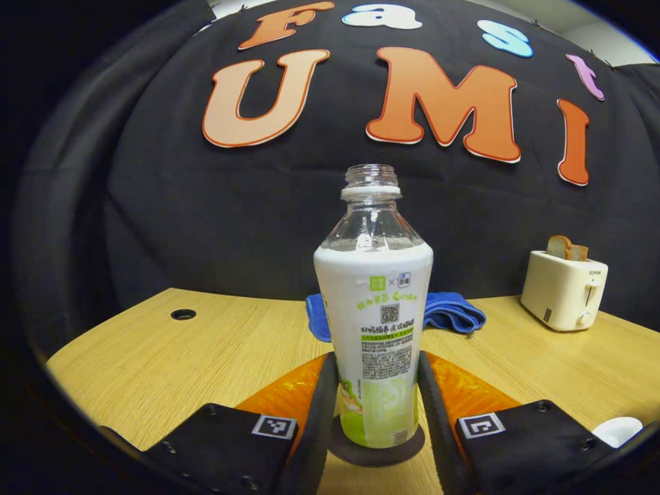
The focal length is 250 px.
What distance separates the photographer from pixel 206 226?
1.646 feet

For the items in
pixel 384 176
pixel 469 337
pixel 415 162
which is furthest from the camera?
pixel 415 162

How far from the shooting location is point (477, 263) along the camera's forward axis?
48.3cm

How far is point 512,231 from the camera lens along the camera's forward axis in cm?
46.2

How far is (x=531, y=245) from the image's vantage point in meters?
0.461

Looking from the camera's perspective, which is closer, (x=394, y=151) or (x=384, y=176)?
(x=384, y=176)

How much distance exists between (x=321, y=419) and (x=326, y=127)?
510 millimetres

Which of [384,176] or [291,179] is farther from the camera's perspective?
[291,179]

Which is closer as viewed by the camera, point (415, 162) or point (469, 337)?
point (469, 337)

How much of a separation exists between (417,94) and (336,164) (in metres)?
0.252

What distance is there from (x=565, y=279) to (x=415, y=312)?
15.52 inches

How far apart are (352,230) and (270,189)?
423mm

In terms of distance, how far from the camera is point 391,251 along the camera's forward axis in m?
0.090

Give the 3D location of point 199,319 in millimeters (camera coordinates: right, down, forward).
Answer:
(-246, 146, 391)

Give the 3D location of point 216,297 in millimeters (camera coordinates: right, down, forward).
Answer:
(-267, 126, 512)

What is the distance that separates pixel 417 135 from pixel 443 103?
11.7cm

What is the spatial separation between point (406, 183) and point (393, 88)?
0.247 metres

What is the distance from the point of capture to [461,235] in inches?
18.61

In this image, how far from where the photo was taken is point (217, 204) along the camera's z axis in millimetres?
489

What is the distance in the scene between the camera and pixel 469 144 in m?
0.416

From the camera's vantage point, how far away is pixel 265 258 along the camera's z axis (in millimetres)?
516

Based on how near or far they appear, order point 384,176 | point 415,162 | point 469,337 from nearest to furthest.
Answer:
point 384,176 → point 469,337 → point 415,162

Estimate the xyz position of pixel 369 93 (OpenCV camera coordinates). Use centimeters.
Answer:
(6.5, -36.8, 41.7)
